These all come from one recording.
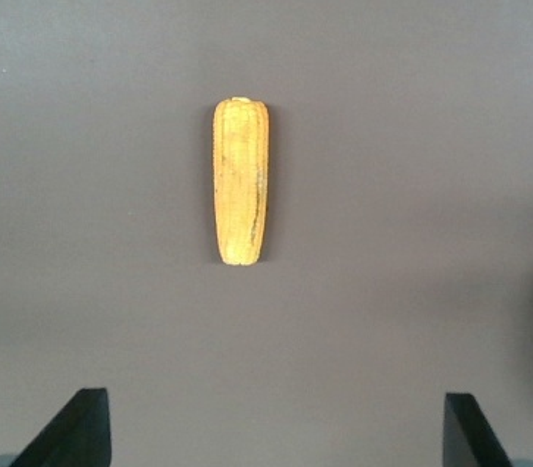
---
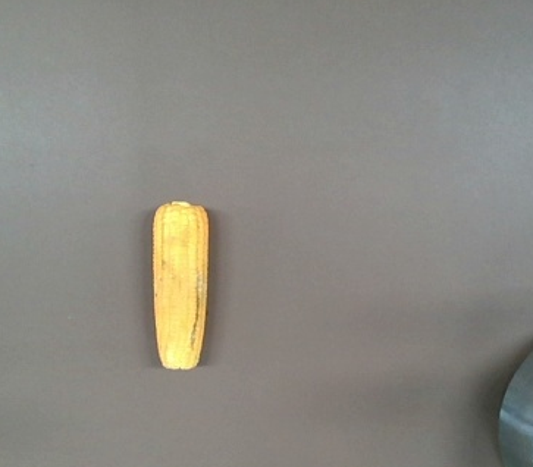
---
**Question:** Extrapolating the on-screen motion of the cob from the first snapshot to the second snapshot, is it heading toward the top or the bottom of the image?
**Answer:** the bottom

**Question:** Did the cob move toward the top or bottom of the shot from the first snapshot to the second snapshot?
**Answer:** bottom

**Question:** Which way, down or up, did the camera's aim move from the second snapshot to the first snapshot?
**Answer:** down

